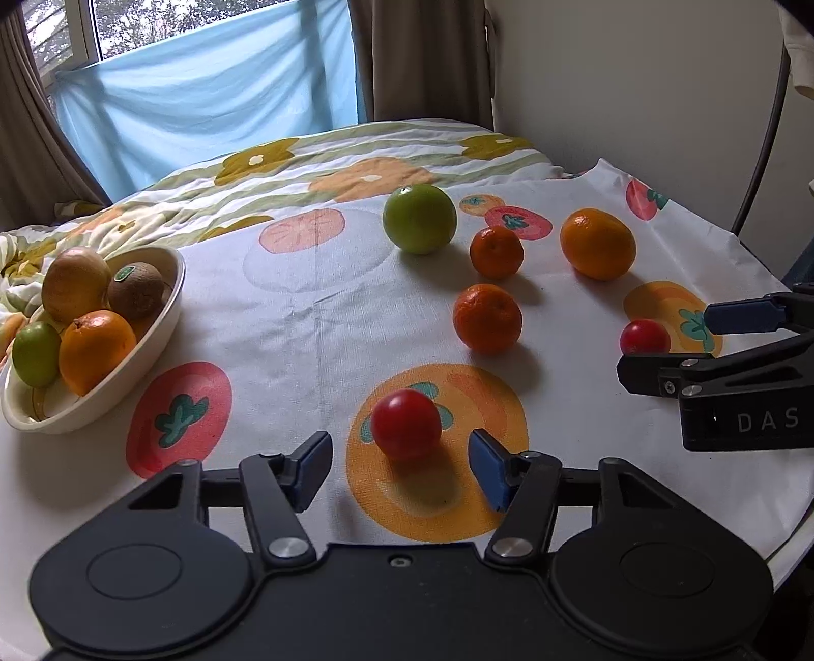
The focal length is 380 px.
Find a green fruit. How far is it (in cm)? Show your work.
Position in the image: (419, 216)
Edges: (382, 218), (456, 218)
Span in the image = 456 - 382 = 74 px
Real span ~ 5.3 cm
Depth = focal length * real span / span in the image = 380 * 5.3 / 74 = 27.2 cm
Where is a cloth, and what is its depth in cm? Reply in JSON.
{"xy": [422, 54], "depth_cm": 109.2}
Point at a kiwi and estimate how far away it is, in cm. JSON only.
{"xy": [137, 285], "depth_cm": 22.7}
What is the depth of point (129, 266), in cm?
23.5
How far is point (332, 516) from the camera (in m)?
0.153
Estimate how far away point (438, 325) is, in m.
0.229
